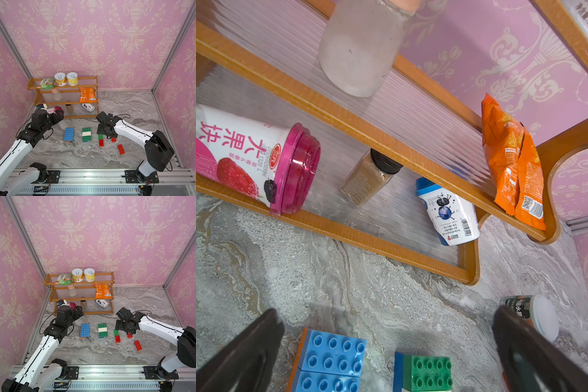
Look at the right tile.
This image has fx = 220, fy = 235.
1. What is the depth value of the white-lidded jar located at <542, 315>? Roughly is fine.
I'd say 39 centimeters.
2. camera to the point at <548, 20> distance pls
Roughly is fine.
Maybe 15 centimeters.
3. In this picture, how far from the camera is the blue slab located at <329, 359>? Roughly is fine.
22 centimeters from the camera.
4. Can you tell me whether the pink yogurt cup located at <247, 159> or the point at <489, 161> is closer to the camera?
That's the pink yogurt cup located at <247, 159>.
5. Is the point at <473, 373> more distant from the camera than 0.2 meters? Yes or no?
Yes.
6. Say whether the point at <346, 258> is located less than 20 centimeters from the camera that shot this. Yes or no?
No.
